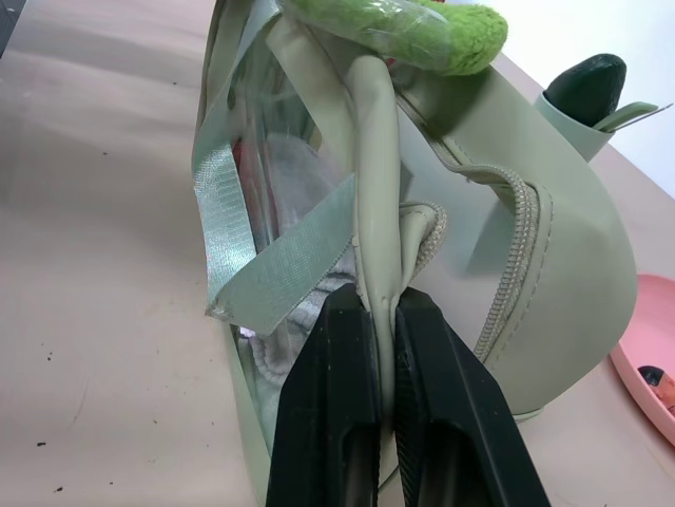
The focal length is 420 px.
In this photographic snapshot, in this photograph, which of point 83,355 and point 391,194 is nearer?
point 391,194

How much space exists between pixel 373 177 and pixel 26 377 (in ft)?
0.579

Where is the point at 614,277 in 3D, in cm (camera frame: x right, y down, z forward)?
(6.9, 0.6, 10.0)

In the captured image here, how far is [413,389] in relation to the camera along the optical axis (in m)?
0.064

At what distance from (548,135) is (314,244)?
0.233 feet

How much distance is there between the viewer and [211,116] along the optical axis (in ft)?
0.637

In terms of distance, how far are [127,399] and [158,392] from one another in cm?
1.3

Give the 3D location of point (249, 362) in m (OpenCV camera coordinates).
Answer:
(-0.040, 0.053, 0.202)

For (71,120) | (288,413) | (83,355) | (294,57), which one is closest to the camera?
(288,413)

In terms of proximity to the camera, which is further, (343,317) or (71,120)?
(71,120)

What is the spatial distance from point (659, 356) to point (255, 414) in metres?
0.293

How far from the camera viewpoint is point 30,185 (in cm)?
24.7

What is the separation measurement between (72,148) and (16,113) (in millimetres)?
51

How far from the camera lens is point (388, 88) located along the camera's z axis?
10.8cm

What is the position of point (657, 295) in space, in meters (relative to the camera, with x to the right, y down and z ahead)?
(0.270, 0.035, 0.340)

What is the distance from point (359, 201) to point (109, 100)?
317 millimetres

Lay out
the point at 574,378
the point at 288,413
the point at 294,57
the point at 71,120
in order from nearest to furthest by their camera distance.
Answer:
1. the point at 288,413
2. the point at 574,378
3. the point at 294,57
4. the point at 71,120

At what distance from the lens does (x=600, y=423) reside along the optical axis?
24.6cm

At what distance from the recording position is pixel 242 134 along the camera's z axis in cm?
20.2

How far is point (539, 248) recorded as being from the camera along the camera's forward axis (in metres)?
0.091

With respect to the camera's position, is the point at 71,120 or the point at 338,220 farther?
the point at 71,120

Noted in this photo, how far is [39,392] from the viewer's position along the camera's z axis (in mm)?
173

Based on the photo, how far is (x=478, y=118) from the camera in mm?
124
